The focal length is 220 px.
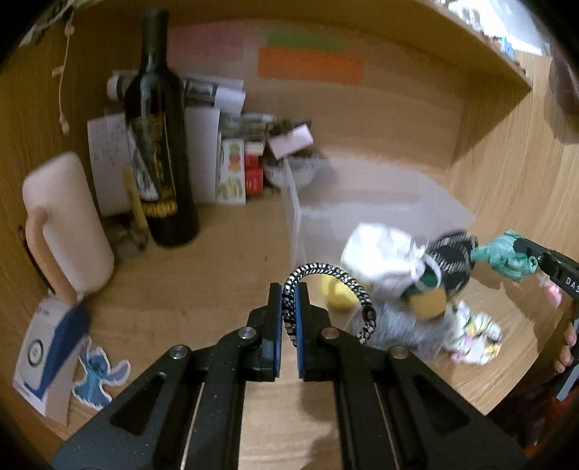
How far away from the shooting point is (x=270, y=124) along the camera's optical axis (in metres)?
0.301

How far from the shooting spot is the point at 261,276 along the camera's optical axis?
232mm

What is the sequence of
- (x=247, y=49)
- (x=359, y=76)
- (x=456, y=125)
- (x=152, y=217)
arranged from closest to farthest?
(x=152, y=217)
(x=247, y=49)
(x=359, y=76)
(x=456, y=125)

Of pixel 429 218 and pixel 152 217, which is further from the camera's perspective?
pixel 429 218

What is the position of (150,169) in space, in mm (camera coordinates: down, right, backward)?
(-66, -142, -191)

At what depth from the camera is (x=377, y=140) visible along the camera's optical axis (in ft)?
1.425

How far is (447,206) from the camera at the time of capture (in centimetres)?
28.0

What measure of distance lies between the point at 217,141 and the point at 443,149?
545 millimetres

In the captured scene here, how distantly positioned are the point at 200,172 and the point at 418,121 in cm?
48.1

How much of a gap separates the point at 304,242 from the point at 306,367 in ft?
0.536

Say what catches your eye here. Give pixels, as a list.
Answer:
- braided band [339,275]

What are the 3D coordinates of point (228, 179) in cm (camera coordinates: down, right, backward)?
(-8.4, -9.4, -33.4)

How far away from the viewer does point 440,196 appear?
11.55 inches

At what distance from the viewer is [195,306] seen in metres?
0.194

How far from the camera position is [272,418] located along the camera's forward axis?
0.117 metres

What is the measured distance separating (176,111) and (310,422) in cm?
30.2

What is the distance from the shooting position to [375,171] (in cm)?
34.1

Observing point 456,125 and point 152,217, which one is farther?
point 456,125
